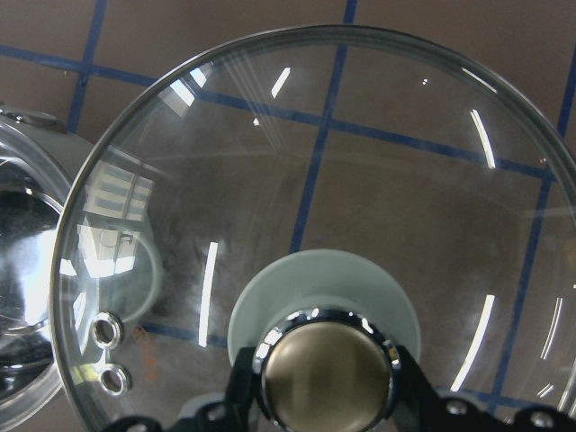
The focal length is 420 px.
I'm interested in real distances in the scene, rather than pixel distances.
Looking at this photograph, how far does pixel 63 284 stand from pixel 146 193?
0.189 feet

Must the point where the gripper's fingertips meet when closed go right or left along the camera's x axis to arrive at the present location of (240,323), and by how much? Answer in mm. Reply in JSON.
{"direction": "left", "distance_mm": 32}

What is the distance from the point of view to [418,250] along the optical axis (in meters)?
0.394

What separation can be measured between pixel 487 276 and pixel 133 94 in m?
0.386

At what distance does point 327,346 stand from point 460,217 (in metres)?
0.280

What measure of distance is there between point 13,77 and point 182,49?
0.173m

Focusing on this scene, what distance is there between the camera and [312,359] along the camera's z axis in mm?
133

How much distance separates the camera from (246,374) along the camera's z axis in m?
0.134

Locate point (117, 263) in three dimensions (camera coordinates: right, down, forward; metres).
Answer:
(-0.089, 0.025, 0.210)

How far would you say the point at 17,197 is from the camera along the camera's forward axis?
369 mm

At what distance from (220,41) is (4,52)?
0.219 m

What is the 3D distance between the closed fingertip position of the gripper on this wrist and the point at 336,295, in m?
0.029

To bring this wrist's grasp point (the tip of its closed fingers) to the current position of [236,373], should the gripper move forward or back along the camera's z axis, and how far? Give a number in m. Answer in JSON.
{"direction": "back", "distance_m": 0.026}

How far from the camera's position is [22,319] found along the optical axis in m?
0.379

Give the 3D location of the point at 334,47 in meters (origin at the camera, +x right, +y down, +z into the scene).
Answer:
(0.019, -0.079, 0.197)

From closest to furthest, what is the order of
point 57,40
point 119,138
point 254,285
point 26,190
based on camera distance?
point 254,285 < point 119,138 < point 26,190 < point 57,40

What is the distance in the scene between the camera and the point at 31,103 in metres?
0.416

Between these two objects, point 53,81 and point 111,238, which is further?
point 53,81

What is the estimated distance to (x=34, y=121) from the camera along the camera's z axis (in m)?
0.340

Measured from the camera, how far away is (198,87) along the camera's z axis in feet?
0.648

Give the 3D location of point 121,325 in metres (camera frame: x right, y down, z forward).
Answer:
(-0.086, 0.056, 0.208)

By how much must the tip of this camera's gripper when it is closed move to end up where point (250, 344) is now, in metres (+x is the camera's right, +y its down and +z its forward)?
(-0.028, -0.009, 0.004)

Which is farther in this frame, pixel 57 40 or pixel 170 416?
pixel 57 40

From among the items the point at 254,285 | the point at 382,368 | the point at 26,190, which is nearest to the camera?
the point at 382,368

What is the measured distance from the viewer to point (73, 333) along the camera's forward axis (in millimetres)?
199

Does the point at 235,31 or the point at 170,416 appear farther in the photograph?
the point at 235,31

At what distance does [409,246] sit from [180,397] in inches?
10.02
